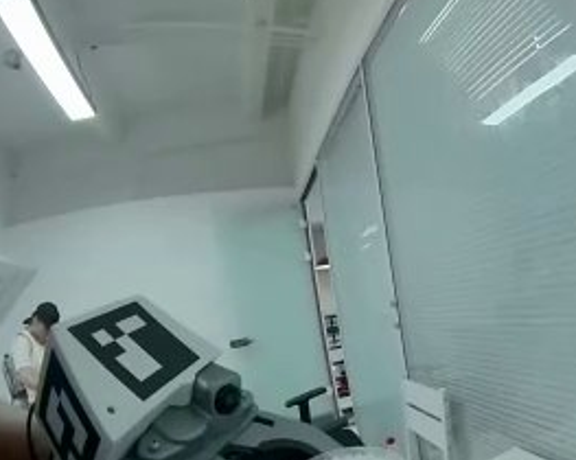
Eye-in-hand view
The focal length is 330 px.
Question: quick q: the point at 504,75 under 4.9 feet from the cam?
Answer: yes

Question: For this image, determine the depth of the point at 154,134. Round it.
Answer: about 12 feet

Question: From where this photo was taken, how far away is the point at 362,290? Round it.
Answer: about 6 feet

Question: Depth reading at the point at 143,150? Round it.
Answer: about 11 feet

Question: I need to know if the point at 428,305 is closer than 1.5 feet to the camera.
Answer: no

Question: If you measured from the camera, would the point at 316,410 or the point at 206,421 be closer?
Answer: the point at 206,421

